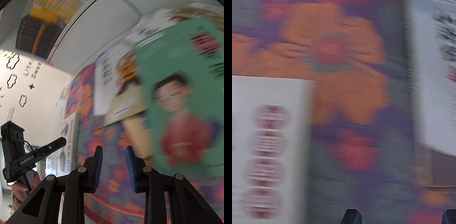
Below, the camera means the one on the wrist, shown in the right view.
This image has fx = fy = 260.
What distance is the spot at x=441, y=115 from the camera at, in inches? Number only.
8.1

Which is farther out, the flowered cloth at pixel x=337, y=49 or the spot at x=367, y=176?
flowered cloth at pixel x=337, y=49

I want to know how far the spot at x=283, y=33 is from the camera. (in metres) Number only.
0.222

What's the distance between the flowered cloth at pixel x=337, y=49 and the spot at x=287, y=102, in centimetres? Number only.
7.0

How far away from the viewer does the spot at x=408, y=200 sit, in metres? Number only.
0.174

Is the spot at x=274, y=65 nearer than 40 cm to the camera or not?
Yes.

